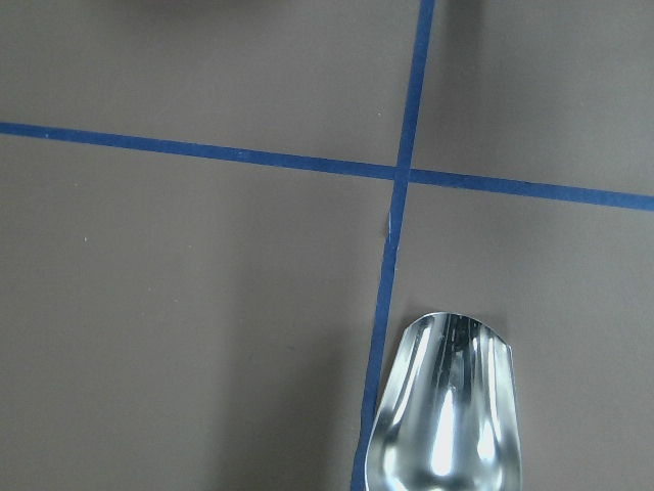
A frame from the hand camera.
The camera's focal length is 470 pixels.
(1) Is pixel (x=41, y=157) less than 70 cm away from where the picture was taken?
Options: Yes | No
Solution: Yes
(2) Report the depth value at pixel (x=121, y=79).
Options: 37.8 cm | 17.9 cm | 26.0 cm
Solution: 37.8 cm
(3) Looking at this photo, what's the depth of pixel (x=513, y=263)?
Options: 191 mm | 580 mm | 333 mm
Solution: 333 mm
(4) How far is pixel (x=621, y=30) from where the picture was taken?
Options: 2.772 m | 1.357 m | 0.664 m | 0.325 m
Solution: 0.325 m
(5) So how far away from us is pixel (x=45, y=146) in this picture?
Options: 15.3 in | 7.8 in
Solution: 15.3 in
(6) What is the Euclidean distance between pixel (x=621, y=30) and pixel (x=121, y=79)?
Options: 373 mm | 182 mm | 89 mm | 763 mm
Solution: 373 mm
